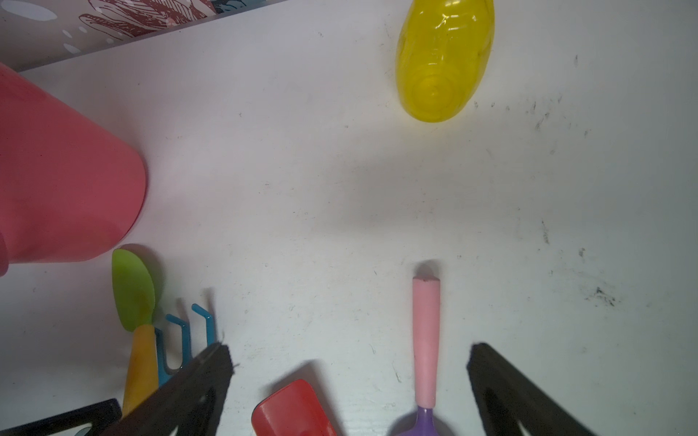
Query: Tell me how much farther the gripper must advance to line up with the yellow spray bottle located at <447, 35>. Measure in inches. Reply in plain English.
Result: In the pointing direction, the distance still to close between the jaws and the yellow spray bottle located at <447, 35> is 6.8 inches.
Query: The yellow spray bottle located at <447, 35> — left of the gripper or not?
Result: no
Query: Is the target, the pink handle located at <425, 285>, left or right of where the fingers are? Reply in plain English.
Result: To bring the tool in line with the pink handle located at <425, 285>, nudge it right.
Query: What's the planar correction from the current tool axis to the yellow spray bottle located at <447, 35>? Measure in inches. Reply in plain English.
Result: The sideways and vertical offset from the gripper's axis to the yellow spray bottle located at <447, 35> is 3.0 inches right and 4.8 inches up.
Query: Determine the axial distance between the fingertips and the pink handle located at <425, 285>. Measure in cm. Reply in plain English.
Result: Measured along the approach axis, the fingertips are short of the pink handle located at <425, 285> by 11.2 centimeters.
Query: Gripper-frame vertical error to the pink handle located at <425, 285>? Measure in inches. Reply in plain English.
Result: The up/down offset of the pink handle located at <425, 285> from the tool axis, in the gripper frame, is 2.6 inches down.
